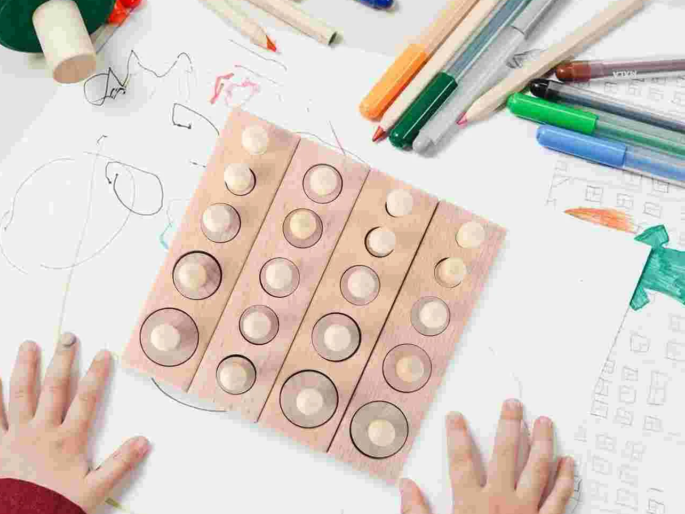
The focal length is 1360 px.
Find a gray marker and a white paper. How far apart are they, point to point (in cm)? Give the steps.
Gray marker: at (493, 61), depth ~ 84.1 cm
White paper: at (218, 456), depth ~ 80.0 cm
Gap in the image plane ~ 29.5 cm
Depth gap = 84.1 - 80.0 = 4.1 cm
Straight-line distance = sqrt(gap in the image plane**2 + depth gap**2) = sqrt(29.5**2 + 4.1**2) = 29.8 cm
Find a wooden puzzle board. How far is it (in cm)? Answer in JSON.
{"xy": [312, 295], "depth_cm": 81.7}
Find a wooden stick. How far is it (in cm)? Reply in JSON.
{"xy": [558, 53], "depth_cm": 83.8}
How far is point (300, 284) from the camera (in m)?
0.817
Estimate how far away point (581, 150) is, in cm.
82.6
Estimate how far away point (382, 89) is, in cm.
83.6
